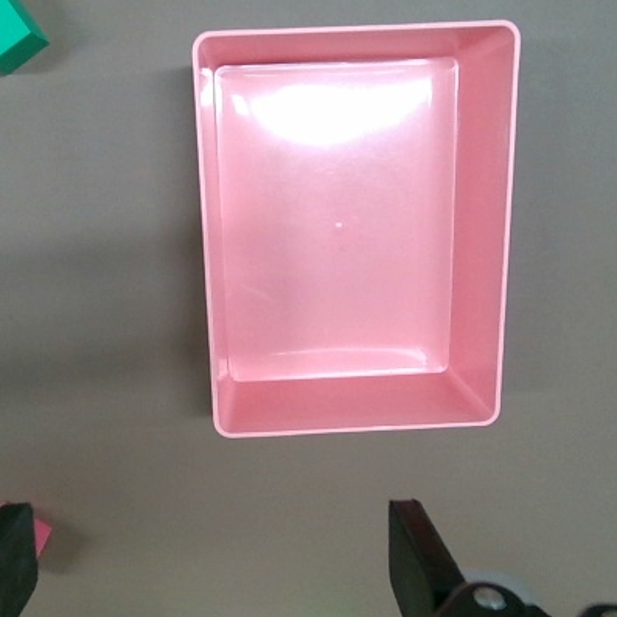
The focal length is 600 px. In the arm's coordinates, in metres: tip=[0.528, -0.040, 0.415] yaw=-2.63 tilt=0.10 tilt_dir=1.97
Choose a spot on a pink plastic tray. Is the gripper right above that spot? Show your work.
Pink plastic tray: at (358, 145)
Where the gripper would land: (241, 258)
Offset right in the picture: about 0.108 m
Offset up in the picture: about 0.103 m
Picture right, in the arm's axes = (cos(yaw), sin(yaw)) = (cos(-2.63), sin(-2.63)) = (-0.872, -0.490)
Picture up, in the arm's axes = (-sin(yaw), cos(yaw)) = (0.490, -0.872)
Move = offset right * picture right + offset up * picture up = 0.108 * (-0.872, -0.490) + 0.103 * (0.490, -0.872) = (-0.044, -0.143) m
Goal = tip + move = (0.528, -0.040) + (-0.044, -0.143) = (0.484, -0.183) m
Distance to move = sqrt((-0.044)^2 + (-0.143)^2) = 0.150 m
Lined up (within 0.02 m)? 0.150 >= 0.02, so no
